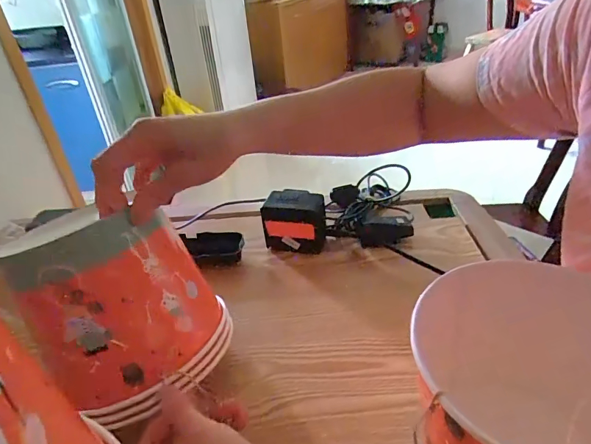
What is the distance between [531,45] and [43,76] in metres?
2.291

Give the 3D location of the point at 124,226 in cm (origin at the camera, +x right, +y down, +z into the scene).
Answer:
(-13.0, 0.4, 31.2)

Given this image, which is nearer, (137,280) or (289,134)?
(137,280)

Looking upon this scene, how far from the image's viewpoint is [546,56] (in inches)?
11.31

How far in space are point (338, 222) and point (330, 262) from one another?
0.058 metres

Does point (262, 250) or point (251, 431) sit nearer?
point (251, 431)

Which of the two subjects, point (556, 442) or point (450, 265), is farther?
point (450, 265)

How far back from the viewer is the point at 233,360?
1.377 feet

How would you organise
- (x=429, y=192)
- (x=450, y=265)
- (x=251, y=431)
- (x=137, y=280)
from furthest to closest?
1. (x=429, y=192)
2. (x=450, y=265)
3. (x=251, y=431)
4. (x=137, y=280)

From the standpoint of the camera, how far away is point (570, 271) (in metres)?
0.306

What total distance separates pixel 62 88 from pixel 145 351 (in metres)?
2.225

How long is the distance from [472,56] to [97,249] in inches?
13.60

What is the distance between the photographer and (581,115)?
0.273 meters

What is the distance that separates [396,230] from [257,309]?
21.9 centimetres

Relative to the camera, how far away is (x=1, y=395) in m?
0.094

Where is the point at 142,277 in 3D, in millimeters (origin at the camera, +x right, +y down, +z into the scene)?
(-118, 43, 316)

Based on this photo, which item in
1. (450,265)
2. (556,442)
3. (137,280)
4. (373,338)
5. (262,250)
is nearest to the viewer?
(556,442)

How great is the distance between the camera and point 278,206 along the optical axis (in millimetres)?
540

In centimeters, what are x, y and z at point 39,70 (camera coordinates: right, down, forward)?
(-123.1, -72.6, 197.2)

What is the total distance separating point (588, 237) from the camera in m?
0.297

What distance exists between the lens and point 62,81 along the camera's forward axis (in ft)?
6.753

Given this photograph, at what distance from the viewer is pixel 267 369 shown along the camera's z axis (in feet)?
1.344

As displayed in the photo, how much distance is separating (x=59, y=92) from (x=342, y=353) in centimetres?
225.7
